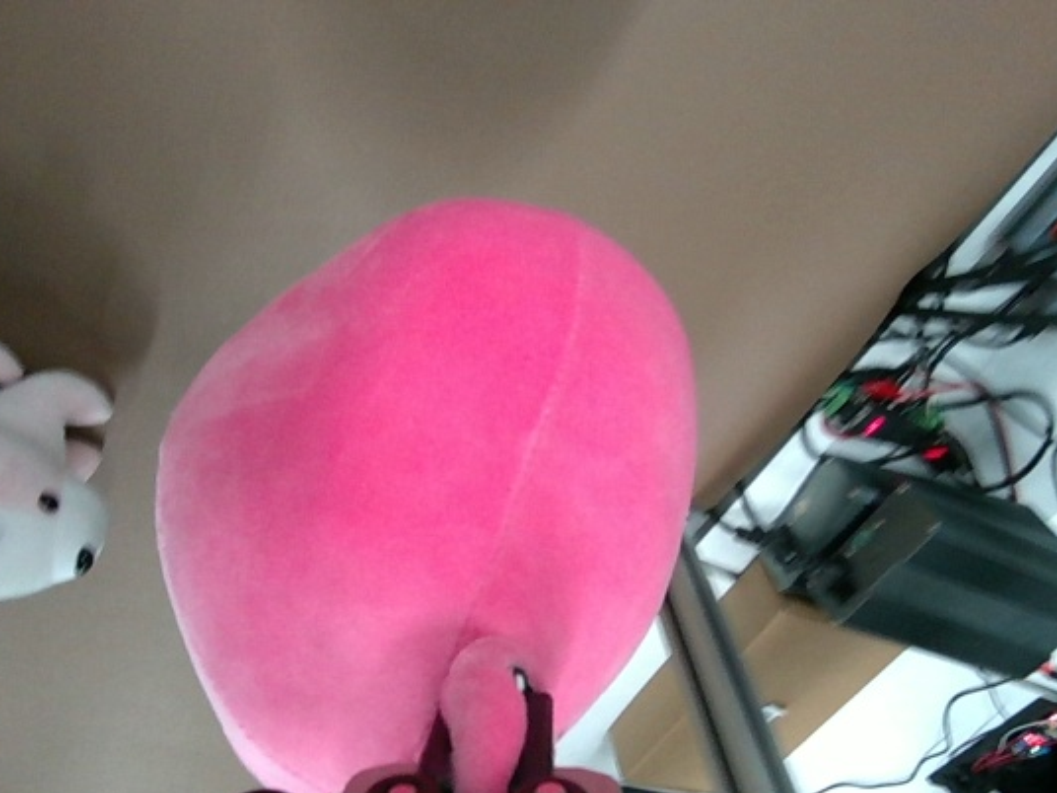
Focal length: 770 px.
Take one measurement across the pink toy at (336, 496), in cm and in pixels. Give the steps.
True size ~ 13.0 cm
Opposite edges: (172, 417), (638, 641)
Size in pixels = sqrt((638 - 172)**2 + (641 - 417)**2) = 517 px
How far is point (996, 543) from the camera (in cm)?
59.5
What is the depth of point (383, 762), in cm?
14.8
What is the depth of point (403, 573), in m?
0.153
